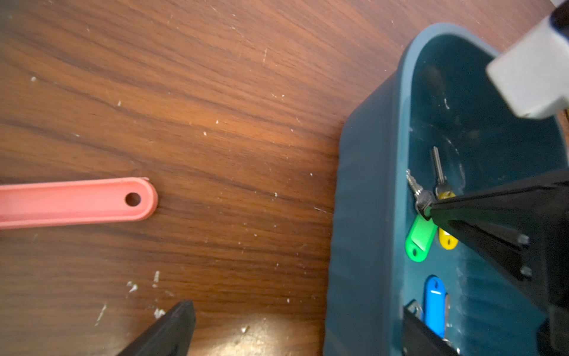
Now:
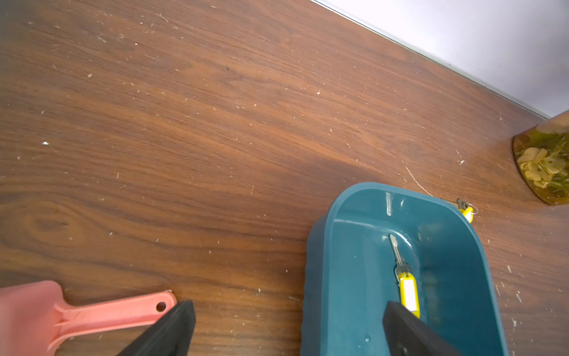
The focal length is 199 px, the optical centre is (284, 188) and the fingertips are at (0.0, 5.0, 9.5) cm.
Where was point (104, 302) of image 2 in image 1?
[34, 184]
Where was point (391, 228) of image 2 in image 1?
[436, 137]
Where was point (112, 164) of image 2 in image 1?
out of view
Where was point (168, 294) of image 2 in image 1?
[143, 182]
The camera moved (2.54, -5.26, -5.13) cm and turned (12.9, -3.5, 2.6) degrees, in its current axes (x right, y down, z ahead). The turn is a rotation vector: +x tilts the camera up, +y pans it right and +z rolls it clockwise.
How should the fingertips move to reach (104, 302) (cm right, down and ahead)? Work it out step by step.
Match in image 1: (34, 184)
Lens distortion: small, but non-square pixels can throw off triangulation
Depth: about 14.2 cm
Right of the camera: about -12.9 cm
Down from the camera: about 7.6 cm
Offset = (right, down, depth) - fingertips = (-12.9, 7.6, 14.2) - (0.0, 5.0, 9.5) = (-12.9, 2.6, 4.7) cm
Between the fingers? no
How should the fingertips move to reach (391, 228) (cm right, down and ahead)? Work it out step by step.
Match in image 1: (436, 137)
Lens distortion: small
Corrected for the turn = (436, 137) rotated by (-12.9, 3.5, -2.6) degrees = (449, 174)
Parallax in x = 449 - 391 = 58 px
Pixels from centre = 449 - 284 = 165 px
Depth = (focal length * move right - pixels from centre * move ahead) / parallax = (199 * 2.54 - 165 * (-5.13)) / 58 = (505.46 - (-846.45)) / 58 = 1351.91 / 58 = 23.3 cm
Right of the camera: about 12.5 cm
Down from the camera: about 4.3 cm
Offset = (right, down, depth) - fingertips = (12.5, 4.3, 23.3) - (0.0, 5.0, 9.5) = (12.5, -0.7, 13.8) cm
Between the fingers? no
